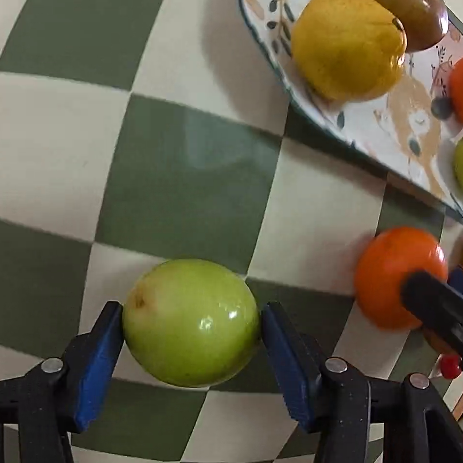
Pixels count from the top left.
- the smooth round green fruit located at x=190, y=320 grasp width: 4.9 cm.
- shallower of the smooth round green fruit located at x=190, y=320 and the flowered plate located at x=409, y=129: The smooth round green fruit.
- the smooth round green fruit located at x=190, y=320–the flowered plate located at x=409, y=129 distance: 17.8 cm.
